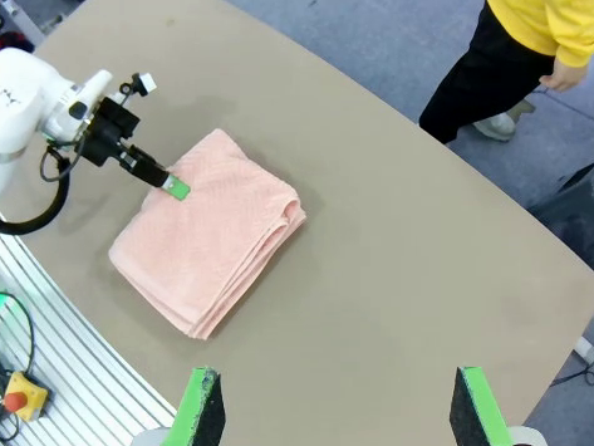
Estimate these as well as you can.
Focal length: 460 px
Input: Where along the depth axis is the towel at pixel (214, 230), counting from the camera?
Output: 64.3 cm
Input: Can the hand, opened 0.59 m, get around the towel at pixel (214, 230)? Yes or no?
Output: yes
